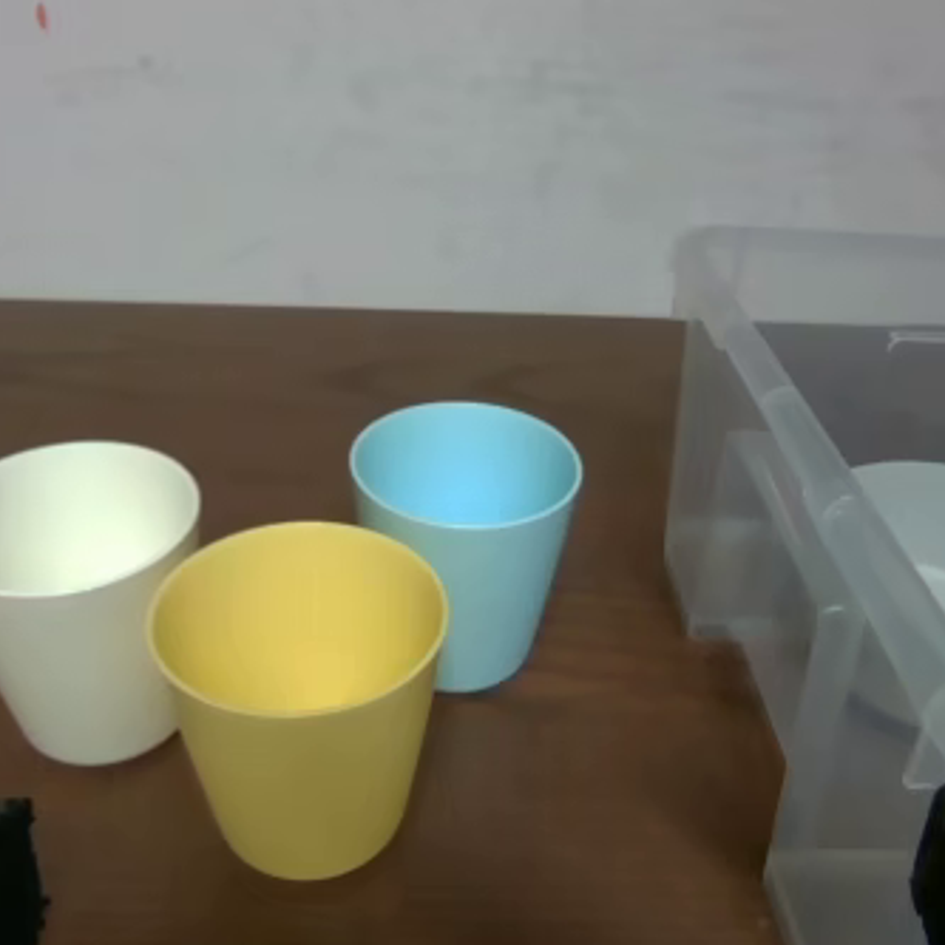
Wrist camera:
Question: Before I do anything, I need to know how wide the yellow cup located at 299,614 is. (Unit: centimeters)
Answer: 6.8 cm

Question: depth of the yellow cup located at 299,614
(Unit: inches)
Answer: 11.0 in

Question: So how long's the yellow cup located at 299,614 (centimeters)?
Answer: 10.0 cm

